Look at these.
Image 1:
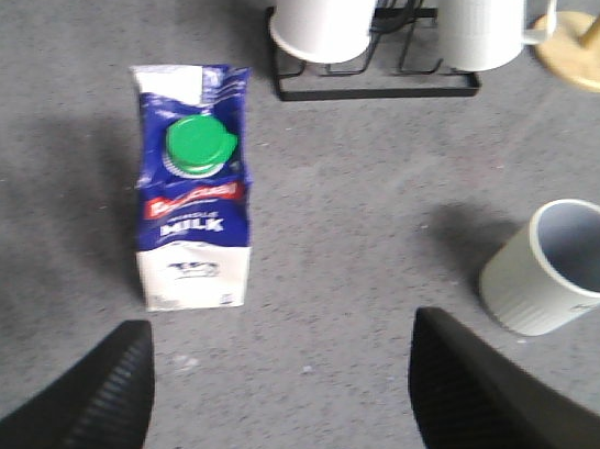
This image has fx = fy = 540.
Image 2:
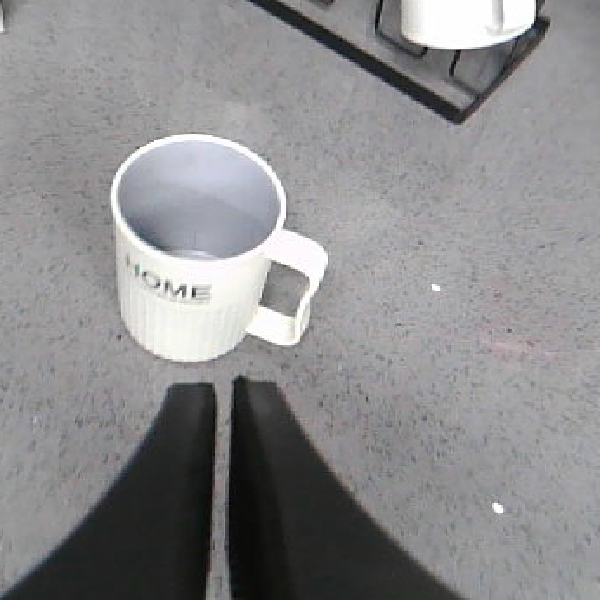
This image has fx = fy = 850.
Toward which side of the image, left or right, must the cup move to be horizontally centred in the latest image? right
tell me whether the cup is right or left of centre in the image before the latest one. right
